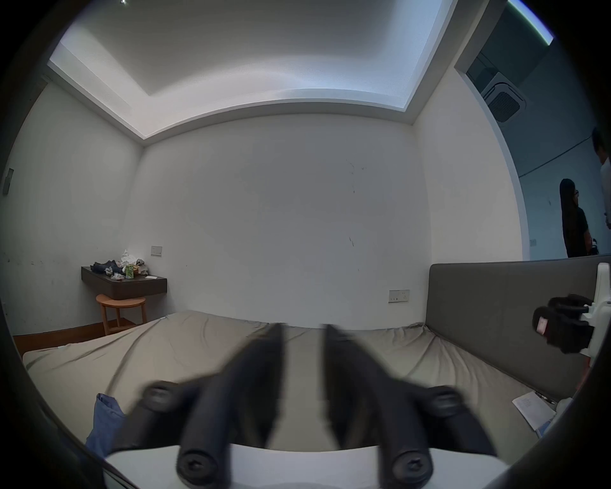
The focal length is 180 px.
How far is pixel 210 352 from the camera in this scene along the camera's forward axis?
2.428 ft

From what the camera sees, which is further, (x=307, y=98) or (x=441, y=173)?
(x=307, y=98)

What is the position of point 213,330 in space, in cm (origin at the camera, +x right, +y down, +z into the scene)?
(-60.8, 56.0, 100.9)

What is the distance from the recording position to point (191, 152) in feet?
4.868

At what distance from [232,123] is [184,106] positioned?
852 millimetres

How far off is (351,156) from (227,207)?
1119 millimetres

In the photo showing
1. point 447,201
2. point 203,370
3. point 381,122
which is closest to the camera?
point 203,370

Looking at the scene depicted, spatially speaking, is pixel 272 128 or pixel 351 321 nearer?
pixel 351 321

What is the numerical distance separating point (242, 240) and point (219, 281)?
0.392 m

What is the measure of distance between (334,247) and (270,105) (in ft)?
4.659

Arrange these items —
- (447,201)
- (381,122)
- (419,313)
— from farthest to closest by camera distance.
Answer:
1. (381,122)
2. (419,313)
3. (447,201)

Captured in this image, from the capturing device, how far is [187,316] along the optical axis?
1165mm

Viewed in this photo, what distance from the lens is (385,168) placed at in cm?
133.7

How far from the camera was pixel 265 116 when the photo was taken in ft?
4.817

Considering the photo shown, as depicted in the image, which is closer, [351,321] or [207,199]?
[351,321]

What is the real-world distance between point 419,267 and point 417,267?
0.021 m

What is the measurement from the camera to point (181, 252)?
4.539 feet

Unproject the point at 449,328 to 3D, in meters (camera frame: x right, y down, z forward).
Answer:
(0.916, 0.526, 0.835)

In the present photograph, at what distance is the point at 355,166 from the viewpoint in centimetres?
135.6

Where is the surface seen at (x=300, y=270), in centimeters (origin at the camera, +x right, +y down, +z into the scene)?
(-3.8, 17.9, 130.4)

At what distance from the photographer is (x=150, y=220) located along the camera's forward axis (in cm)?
144.7

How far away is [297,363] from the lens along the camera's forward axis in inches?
29.63

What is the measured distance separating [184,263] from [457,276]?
206.9cm
